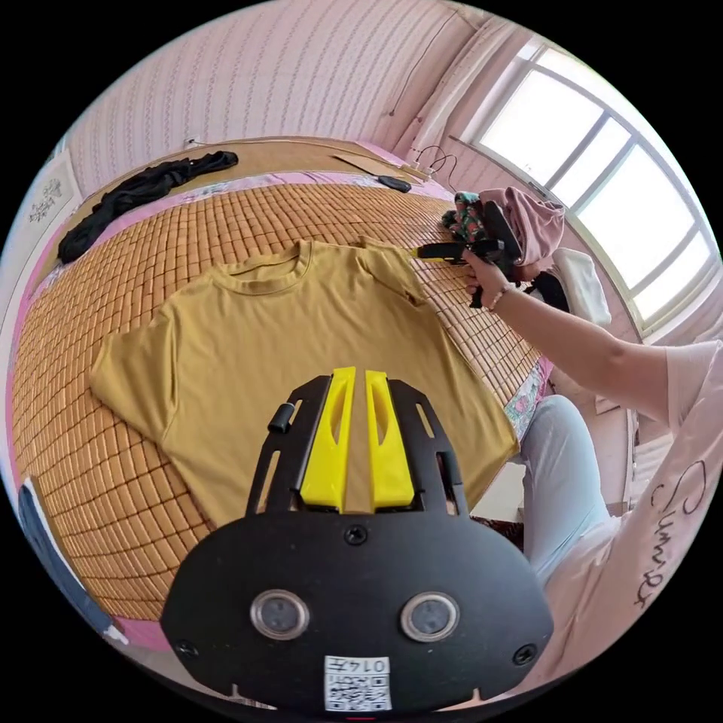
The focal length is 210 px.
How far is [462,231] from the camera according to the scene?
68.7 centimetres

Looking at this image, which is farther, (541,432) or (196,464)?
(541,432)

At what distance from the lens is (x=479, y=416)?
0.39 m

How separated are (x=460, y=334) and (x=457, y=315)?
5.8 centimetres

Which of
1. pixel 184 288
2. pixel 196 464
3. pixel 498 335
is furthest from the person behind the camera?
pixel 498 335

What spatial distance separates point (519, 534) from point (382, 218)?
3.439ft

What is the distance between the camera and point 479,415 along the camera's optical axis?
0.39 metres

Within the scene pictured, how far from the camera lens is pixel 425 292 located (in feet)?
1.63

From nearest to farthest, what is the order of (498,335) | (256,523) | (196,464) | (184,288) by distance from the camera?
(256,523)
(196,464)
(184,288)
(498,335)

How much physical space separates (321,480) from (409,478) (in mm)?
30

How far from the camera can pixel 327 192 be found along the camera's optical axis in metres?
0.60

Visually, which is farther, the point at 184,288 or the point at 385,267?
the point at 385,267

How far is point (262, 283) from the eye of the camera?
14.12 inches

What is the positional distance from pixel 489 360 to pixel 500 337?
119mm

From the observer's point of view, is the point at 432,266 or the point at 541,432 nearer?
the point at 541,432

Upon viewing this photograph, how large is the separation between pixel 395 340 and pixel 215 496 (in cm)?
39.0

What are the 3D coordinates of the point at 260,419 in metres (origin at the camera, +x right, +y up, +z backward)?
(-0.146, -0.071, -0.275)

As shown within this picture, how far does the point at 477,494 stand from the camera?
0.32m

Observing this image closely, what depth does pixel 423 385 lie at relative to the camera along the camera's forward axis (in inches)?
14.97

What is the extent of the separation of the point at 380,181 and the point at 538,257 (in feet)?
2.60

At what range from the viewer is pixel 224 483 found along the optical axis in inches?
8.71

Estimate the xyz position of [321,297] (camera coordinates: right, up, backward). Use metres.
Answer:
(-0.083, 0.137, -0.394)

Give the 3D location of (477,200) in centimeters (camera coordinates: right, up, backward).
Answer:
(40.8, 60.4, -55.5)
